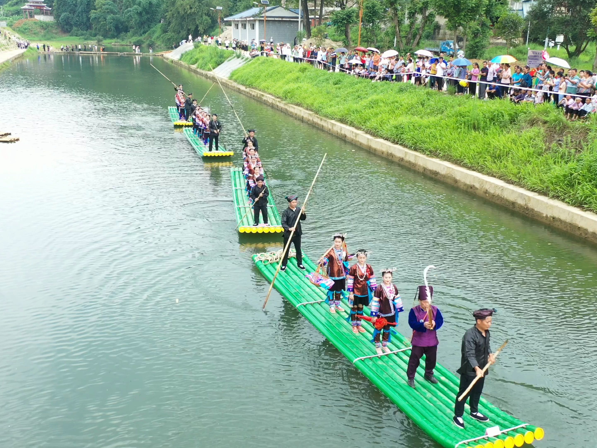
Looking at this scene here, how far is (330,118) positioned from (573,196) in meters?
15.6

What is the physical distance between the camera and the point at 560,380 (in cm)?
913

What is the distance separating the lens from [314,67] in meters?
39.4

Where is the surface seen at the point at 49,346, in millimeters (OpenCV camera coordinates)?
(-4194, 2066, 9852)

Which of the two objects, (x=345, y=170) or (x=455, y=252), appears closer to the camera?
(x=455, y=252)

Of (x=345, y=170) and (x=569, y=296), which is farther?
(x=345, y=170)

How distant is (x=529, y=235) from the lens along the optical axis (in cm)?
1548

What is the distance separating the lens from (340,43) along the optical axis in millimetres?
52693

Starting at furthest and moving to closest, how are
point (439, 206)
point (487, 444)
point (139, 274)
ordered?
point (439, 206) → point (139, 274) → point (487, 444)

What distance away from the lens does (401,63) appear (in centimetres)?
3068

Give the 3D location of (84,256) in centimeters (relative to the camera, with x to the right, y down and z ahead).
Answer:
(-489, 74, 1342)

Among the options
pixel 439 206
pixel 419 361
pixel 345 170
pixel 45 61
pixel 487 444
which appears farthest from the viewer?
pixel 45 61

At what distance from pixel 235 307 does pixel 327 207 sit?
6.56 metres

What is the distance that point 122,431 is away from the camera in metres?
7.85

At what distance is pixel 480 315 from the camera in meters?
7.24

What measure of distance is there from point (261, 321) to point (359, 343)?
2.04m

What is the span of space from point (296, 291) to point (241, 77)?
129ft

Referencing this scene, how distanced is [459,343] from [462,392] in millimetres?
2682

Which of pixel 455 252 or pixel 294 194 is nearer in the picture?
pixel 455 252

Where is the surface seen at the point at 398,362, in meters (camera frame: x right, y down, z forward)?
(1.53, 2.11, 9.06)

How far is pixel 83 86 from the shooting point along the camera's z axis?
4820cm

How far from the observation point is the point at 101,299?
1150 cm

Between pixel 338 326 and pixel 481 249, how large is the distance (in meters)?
5.69
